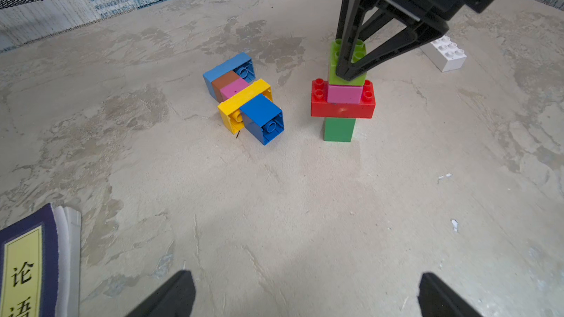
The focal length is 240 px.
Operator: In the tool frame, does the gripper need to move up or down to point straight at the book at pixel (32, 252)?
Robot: Down.
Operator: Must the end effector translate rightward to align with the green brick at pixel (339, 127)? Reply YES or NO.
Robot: YES.
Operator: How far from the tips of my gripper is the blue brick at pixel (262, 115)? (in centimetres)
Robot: Around 18.3 cm.
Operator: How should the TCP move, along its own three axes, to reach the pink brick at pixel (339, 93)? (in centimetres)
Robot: Right 2.8 cm, then up 3.4 cm, then forward 15.4 cm.
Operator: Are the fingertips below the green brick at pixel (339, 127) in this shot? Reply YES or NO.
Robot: YES.
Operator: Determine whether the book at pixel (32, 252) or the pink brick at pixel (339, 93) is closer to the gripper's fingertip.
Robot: The pink brick.
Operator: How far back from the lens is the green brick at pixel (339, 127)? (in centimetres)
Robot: Around 25.1 cm.
